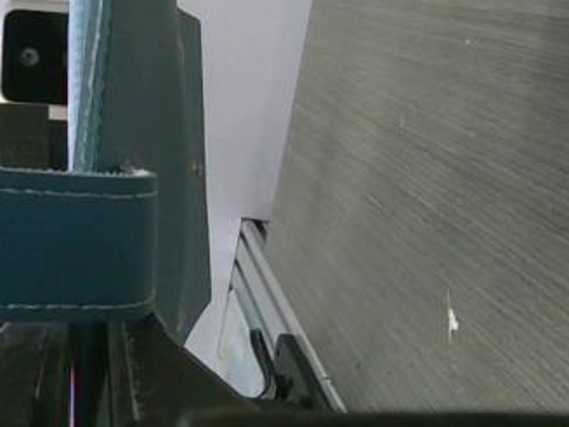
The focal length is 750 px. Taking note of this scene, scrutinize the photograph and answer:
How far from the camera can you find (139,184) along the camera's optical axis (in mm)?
97

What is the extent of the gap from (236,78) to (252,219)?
0.137m

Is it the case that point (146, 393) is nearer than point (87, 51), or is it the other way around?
point (146, 393)

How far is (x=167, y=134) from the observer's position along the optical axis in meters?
0.151

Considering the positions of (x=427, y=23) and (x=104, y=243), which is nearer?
(x=104, y=243)

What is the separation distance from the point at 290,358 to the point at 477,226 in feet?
0.752

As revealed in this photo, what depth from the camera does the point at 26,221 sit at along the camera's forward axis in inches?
3.49

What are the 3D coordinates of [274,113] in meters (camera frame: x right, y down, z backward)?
(-0.012, -0.093, -0.714)

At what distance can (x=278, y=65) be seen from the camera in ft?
2.286

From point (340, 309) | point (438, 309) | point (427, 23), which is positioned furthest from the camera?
point (340, 309)

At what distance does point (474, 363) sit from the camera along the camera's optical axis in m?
0.334

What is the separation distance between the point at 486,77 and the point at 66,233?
286mm

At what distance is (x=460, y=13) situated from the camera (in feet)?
1.236

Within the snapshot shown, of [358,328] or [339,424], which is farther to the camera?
[358,328]

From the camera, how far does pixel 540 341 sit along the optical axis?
0.969ft

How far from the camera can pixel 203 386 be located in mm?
89

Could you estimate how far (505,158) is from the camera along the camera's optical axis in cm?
32.8

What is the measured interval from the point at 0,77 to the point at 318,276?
0.289 m

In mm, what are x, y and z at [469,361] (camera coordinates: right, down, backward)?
(74, 62, -338)

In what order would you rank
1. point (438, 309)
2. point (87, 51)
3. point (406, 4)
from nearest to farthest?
1. point (87, 51)
2. point (438, 309)
3. point (406, 4)

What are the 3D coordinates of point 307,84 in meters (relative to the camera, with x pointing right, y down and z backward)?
(0.015, -0.101, -0.604)

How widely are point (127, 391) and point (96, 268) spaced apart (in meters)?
0.017

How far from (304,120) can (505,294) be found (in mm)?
308
